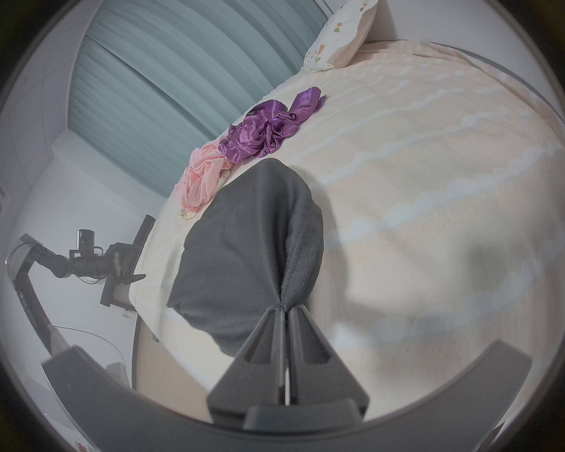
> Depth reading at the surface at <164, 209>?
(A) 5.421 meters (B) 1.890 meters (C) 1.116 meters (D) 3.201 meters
C
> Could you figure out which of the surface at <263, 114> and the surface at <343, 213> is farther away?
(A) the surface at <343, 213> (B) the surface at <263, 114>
B
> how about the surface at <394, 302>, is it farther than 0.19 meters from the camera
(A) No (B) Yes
A
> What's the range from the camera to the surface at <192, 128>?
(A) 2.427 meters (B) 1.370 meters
B
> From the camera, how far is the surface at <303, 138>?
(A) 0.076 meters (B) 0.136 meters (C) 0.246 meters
C
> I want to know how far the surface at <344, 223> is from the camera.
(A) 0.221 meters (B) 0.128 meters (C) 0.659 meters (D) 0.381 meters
B
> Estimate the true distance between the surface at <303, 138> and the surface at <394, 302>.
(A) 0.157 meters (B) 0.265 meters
B
